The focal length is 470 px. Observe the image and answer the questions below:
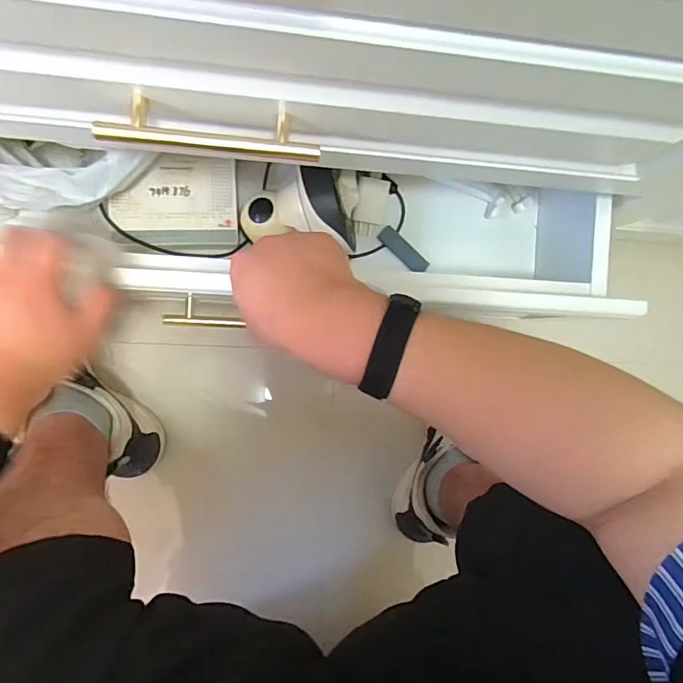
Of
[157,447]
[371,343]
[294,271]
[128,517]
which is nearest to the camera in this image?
[371,343]

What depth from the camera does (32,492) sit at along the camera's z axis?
1.327 feet

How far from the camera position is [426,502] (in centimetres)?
66.7

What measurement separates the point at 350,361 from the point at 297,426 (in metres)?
0.710

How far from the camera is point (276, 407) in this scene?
101.2 cm

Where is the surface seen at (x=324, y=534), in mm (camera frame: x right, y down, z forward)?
(-34, 375, 922)

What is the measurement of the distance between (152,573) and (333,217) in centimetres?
82.8

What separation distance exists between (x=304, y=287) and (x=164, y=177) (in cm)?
30.7

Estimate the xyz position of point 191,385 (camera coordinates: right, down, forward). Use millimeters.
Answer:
(-333, 98, 1052)

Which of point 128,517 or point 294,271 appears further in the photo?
point 128,517

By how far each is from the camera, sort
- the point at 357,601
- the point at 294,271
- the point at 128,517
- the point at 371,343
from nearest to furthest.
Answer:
the point at 371,343, the point at 294,271, the point at 357,601, the point at 128,517

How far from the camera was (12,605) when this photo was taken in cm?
31.8

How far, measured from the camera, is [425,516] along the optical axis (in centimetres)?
66.0

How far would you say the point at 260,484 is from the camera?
0.995 m

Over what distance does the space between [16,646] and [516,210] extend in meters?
0.670

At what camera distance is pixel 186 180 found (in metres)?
0.540

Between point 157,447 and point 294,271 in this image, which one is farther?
point 157,447

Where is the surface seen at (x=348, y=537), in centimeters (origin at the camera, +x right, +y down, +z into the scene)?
(1.3, 37.1, 89.9)

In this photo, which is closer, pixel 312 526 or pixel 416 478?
pixel 416 478

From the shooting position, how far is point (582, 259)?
0.548 m

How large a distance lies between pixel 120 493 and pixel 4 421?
2.434 ft

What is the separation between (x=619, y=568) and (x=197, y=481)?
88.7 cm

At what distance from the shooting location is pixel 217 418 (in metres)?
1.036
